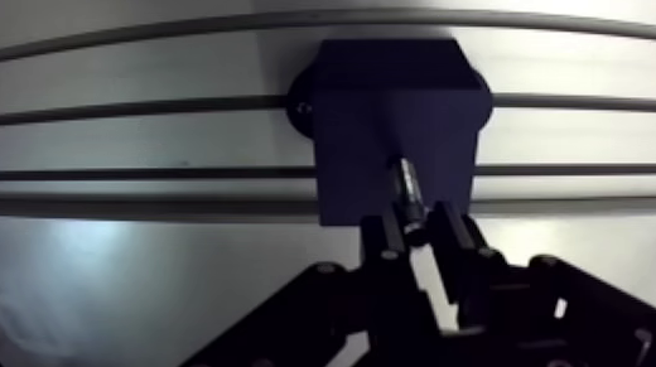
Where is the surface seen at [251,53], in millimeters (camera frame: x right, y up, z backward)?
(-43, 73, -264)

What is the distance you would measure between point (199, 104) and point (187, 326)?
8.22 inches

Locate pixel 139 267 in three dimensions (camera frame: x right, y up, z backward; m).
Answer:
(-0.149, -0.067, -0.358)

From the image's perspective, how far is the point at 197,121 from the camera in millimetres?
292

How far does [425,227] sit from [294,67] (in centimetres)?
13.5

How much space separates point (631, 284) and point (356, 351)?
243 mm

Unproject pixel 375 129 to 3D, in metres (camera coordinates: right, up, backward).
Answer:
(0.021, 0.024, -0.209)

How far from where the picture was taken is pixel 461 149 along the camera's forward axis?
0.21 metres

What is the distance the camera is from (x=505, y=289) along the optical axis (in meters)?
0.11

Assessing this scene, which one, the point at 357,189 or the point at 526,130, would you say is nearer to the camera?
the point at 357,189

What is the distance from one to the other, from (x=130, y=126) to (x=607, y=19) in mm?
305

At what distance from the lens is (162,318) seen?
0.40 metres

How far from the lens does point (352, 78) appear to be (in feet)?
0.69

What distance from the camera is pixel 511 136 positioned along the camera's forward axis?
28.4 cm

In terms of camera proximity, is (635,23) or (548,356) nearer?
(548,356)

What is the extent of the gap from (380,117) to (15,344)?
0.51m

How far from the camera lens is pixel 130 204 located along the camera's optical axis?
334mm

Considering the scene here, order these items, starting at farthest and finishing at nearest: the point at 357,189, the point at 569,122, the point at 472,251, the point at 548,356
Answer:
the point at 569,122 → the point at 357,189 → the point at 472,251 → the point at 548,356

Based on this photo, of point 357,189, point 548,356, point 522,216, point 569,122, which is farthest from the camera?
point 522,216

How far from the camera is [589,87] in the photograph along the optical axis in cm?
26.0

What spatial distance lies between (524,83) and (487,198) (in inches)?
3.35

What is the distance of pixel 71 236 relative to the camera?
343mm

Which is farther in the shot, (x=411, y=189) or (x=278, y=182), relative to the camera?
(x=278, y=182)
